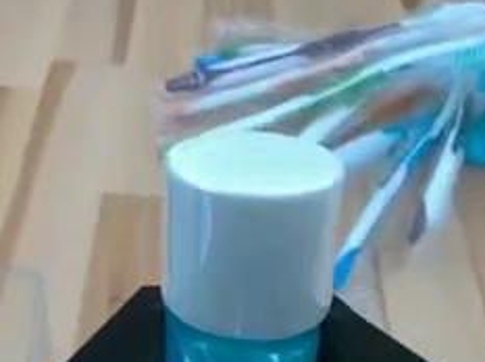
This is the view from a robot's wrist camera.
Depth to the white cap seen at (252, 219), please. Roughly is fine.
Answer: 8cm
Could a parallel gripper set to 1cm close around the white cap seen at (252, 219)? Yes or no?
Answer: no
